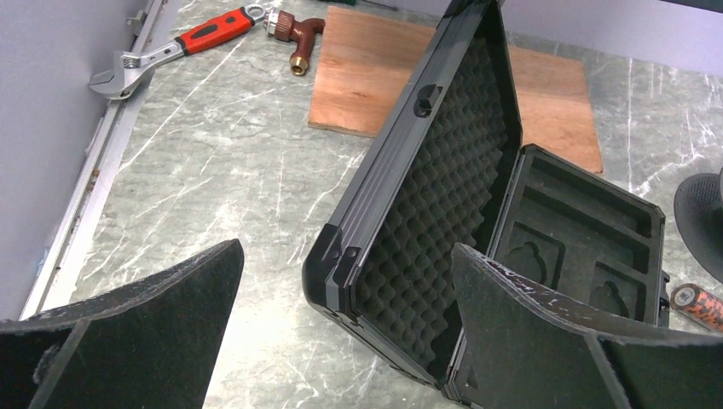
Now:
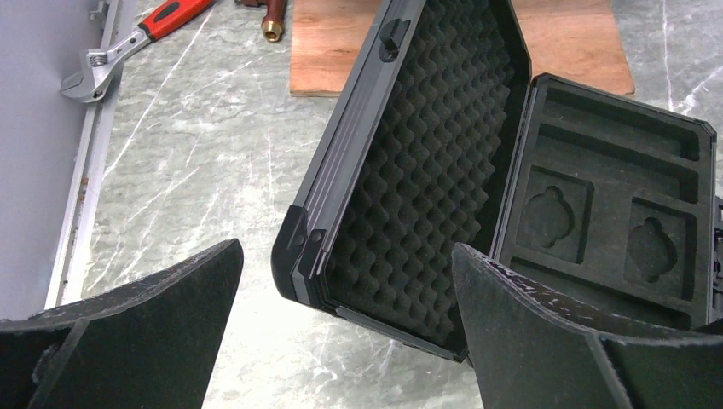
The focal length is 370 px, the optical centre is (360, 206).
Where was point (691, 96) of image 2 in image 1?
[647, 183]
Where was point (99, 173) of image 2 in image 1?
[112, 167]
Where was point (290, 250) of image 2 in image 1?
[325, 261]
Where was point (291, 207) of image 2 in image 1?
[326, 225]
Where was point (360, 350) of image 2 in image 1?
[343, 371]
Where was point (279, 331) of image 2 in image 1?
[268, 343]
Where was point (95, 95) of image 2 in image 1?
[122, 93]
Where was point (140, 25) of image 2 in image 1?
[177, 38]
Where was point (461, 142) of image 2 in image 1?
[460, 192]
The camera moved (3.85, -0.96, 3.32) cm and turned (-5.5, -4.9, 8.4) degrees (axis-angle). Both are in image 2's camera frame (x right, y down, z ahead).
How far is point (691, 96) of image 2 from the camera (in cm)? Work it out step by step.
In image 1: (647, 183)
Lens distortion: small
Without the rotation = (647, 183) rotated by (5.5, 4.9, -8.4) degrees = (697, 96)
Disparity in x = 697 - 691 = 6 px, too small to triangulate
Depth ≈ 48.2 cm
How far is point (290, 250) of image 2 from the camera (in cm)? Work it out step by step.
In image 1: (325, 261)
Lens distortion: small
Without the rotation = (325, 261) rotated by (5.5, 4.9, -8.4) degrees = (363, 227)
Disparity in x = 363 - 290 = 73 px
Pixels from centre = 363 - 360 = 3 px
Depth = (focal length · move right - pixels from centre · move ahead) / disparity = (370 · 3.85 - 3 · 3.32) / 73 = (1424.5 - 9.96) / 73 = 1414.54 / 73 = 19.4 cm
